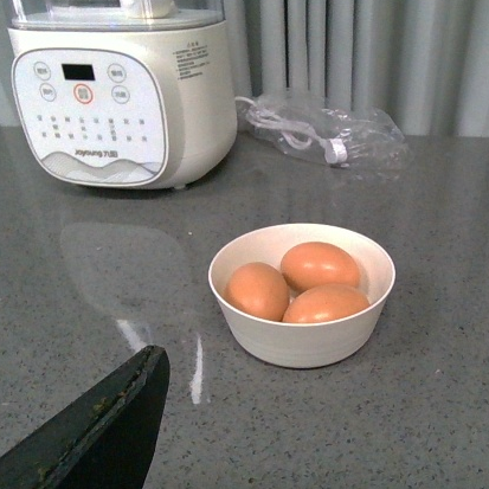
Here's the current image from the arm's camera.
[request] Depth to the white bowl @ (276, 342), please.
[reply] 26.6 centimeters.
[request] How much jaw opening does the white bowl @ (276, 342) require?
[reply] 10.8 centimeters.
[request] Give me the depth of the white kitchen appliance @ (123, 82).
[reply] 42.3 centimeters.
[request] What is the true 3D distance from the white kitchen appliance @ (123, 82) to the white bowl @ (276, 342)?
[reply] 29.9 centimeters.
